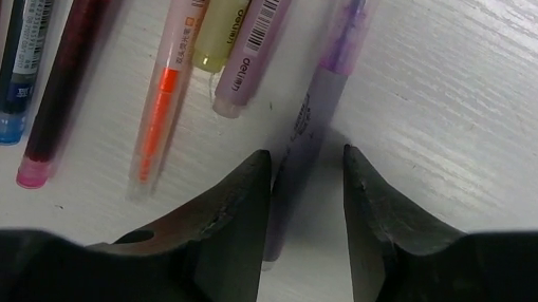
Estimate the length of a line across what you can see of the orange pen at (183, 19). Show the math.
Real size ≈ 1.0 cm
Endpoints: (168, 15), (200, 24)
Apparent size = √((200 − 168)² + (24 − 15)²) = 33 px
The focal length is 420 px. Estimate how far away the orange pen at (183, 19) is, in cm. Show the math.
Distance from the camera = focal length × real size / apparent size = 420 × 1.0 / 33 = 12.7 cm
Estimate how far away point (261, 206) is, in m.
0.120
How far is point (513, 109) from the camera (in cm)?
14.4
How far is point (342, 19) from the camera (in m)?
0.135
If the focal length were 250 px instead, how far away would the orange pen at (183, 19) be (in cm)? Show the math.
Distance from the camera = focal length × real size / apparent size = 250 × 1.0 / 33 = 7.6 cm
